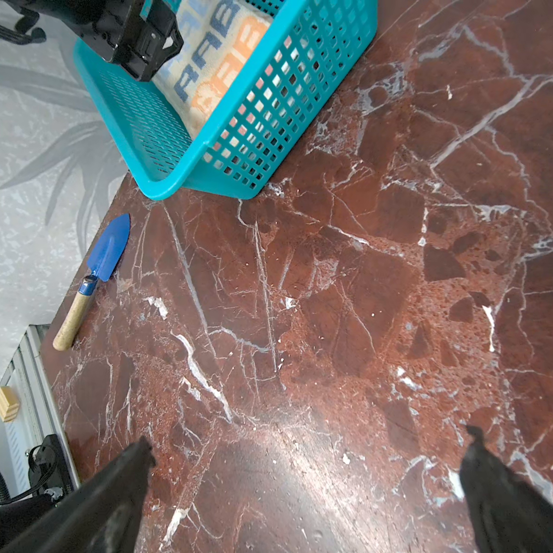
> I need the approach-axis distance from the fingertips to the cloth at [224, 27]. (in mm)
It's 361 mm.
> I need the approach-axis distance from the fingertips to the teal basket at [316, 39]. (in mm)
It's 220 mm.
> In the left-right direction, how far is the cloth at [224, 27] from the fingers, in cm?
Approximately 7.8 cm left.
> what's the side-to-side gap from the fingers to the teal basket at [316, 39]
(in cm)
1.6 cm right, approximately.
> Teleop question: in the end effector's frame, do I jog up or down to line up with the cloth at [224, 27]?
The gripper should go up.
